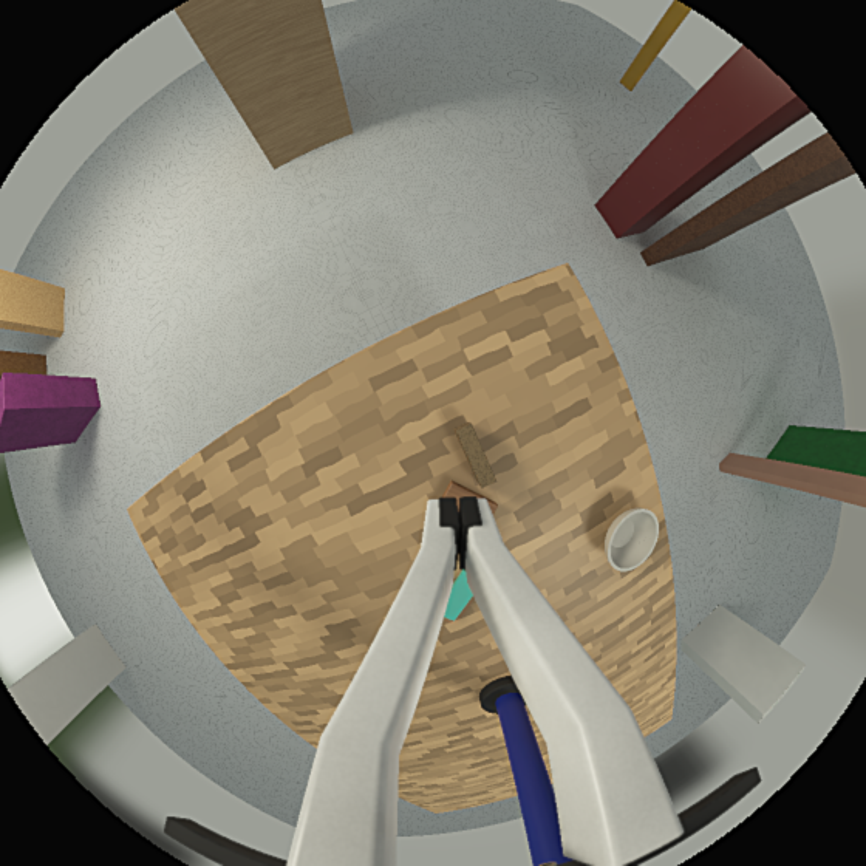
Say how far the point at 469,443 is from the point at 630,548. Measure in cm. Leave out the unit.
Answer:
27.9
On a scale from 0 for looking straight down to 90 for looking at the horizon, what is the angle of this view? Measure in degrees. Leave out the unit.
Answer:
4
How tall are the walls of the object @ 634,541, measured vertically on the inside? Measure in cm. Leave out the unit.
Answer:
3.0
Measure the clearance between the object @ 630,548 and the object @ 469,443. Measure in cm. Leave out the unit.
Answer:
16.5
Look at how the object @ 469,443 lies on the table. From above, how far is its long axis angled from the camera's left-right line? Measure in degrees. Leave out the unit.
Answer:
65
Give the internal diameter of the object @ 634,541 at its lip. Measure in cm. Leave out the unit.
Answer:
7.8
